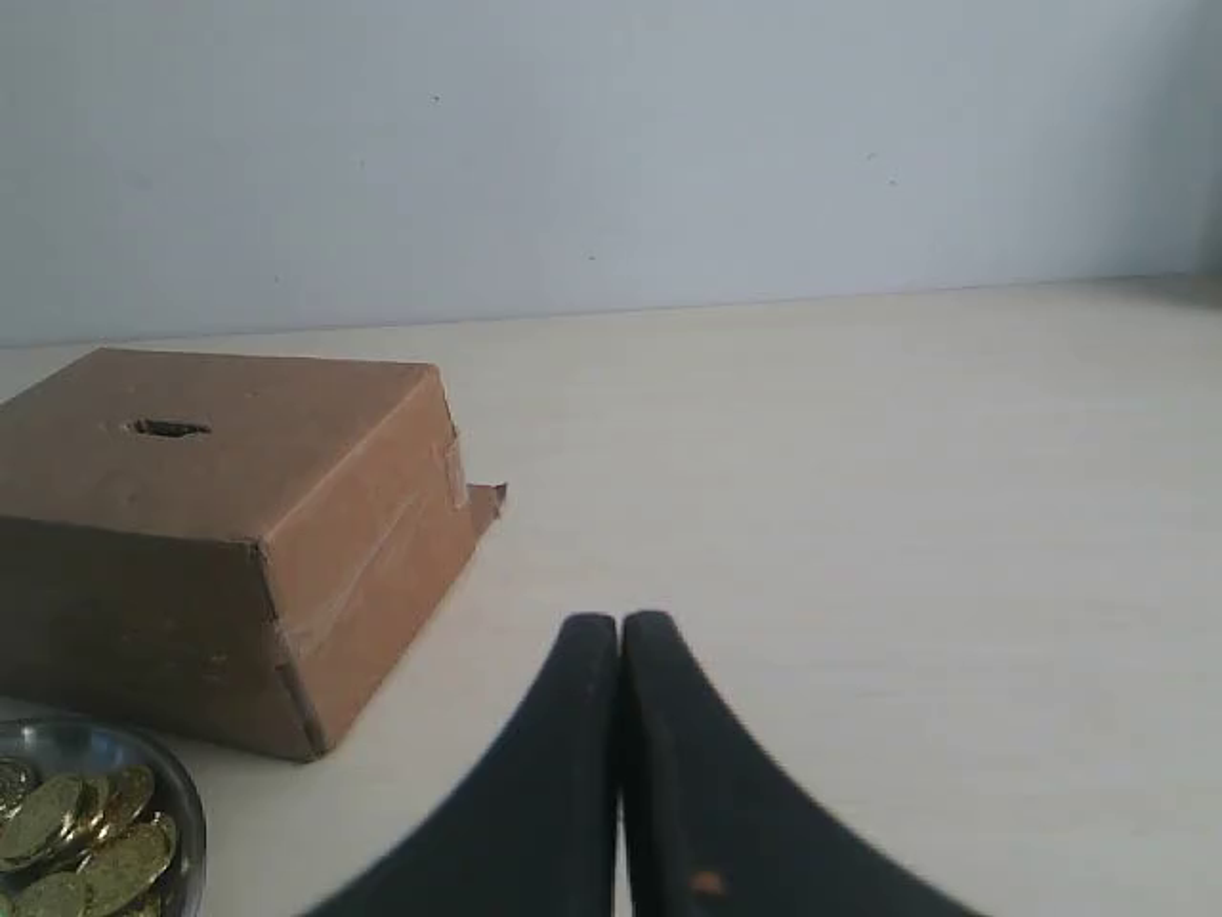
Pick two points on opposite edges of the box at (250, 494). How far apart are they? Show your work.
Real span ≈ 17.1 cm
Edge pixels: (239, 747), (257, 356)
Span in the image = √((257 - 239)² + (747 - 356)²) = 391 px
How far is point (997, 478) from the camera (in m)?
0.464
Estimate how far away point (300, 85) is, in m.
0.649
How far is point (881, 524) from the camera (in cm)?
44.4
